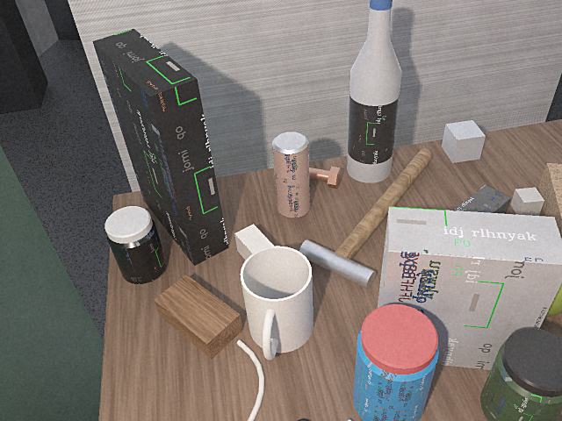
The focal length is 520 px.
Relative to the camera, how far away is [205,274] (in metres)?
0.74

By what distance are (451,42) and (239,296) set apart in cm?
70.1

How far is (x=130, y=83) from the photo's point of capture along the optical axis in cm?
60.9

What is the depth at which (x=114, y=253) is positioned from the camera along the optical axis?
0.70 metres

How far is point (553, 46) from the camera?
1.11 meters

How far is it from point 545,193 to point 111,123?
0.79 m

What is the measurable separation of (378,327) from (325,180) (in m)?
0.40

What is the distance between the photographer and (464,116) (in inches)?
46.63

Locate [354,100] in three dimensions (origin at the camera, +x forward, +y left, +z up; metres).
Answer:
(0.784, -0.112, 0.168)

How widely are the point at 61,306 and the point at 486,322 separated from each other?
734mm

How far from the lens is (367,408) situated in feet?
1.78

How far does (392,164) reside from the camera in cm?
90.4

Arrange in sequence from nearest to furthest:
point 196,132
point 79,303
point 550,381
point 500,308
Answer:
point 550,381 → point 500,308 → point 196,132 → point 79,303

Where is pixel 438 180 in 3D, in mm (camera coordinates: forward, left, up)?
(866, -265, 51)

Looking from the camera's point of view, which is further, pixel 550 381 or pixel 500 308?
pixel 500 308

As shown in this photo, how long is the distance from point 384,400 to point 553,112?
2545 mm

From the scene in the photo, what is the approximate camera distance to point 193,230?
0.71 m

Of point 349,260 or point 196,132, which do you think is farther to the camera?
point 349,260

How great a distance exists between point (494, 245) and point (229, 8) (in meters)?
0.65

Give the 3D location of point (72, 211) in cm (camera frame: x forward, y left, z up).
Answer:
(226.4, 91.6, -0.6)

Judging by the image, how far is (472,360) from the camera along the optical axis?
1.973 ft

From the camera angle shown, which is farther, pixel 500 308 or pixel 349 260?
pixel 349 260

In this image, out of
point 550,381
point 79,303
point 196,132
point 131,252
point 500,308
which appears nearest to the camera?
point 550,381
